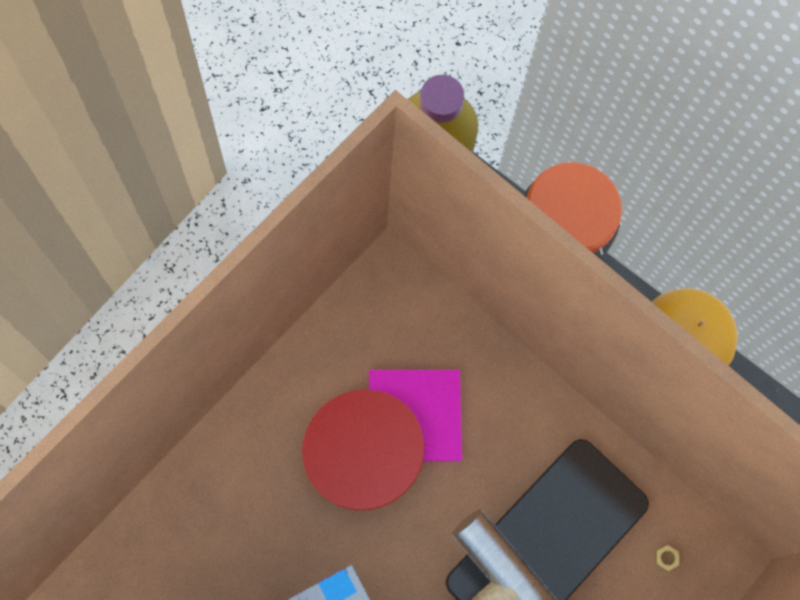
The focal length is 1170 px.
### Determine the additional camera distance of the point at (521, 171) over the coaster at (363, 449).
63 centimetres

### What is the distance between the camera and the phone at (563, 522)?
86 centimetres

### Which is farther out, the point at (384, 279) or the point at (75, 494)?
The point at (384, 279)

### Tell me the distance between the camera and the point at (540, 490).
86 centimetres

### distance from camera to the nut at (673, 555)?
86 centimetres

### Please tell me the depth of the point at (638, 411) as seen from the camera.
83 centimetres

### How far away does the point at (186, 523) sit from the point where this was shot?
86 centimetres

### What's the camera depth reading for the point at (360, 458)?
86 centimetres

